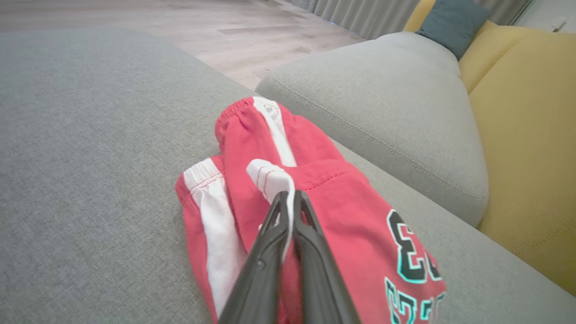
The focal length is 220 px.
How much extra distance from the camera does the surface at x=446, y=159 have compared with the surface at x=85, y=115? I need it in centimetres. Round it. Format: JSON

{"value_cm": 23}

